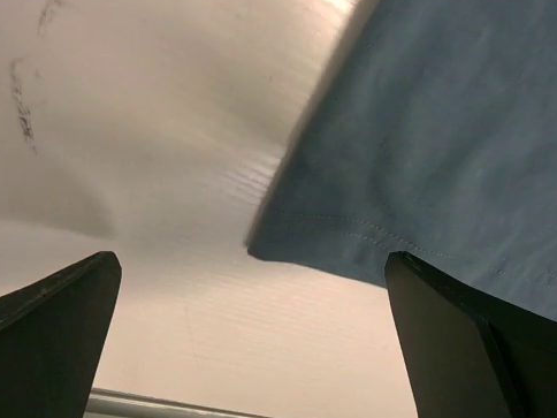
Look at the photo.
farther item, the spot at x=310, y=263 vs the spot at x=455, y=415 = The spot at x=310, y=263.
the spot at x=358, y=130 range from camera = 14.6 cm.
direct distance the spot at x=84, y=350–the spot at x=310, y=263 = 8.7 cm.
